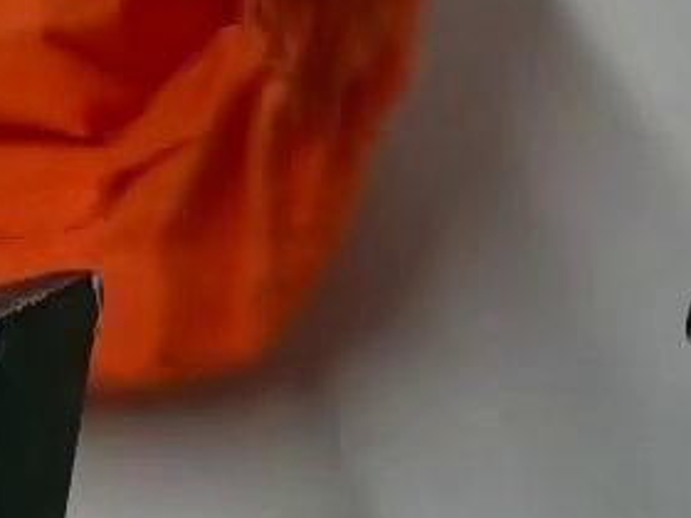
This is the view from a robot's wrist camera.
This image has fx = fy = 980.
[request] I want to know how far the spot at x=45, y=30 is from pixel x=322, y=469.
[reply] Approx. 0.112 m.
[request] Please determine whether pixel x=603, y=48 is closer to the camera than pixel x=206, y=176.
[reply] Nope.
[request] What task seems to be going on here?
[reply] handling a piece of cloth
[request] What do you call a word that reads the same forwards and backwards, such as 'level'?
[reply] A word that reads the same both ways is called a palindrome.
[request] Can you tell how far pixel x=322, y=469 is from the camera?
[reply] Approx. 0.166 m.
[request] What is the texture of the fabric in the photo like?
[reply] wrinkled, with soft folds
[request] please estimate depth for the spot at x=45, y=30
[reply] Approx. 0.208 m.
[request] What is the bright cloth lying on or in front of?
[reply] The orange cloth is against a plain pale grey surface.
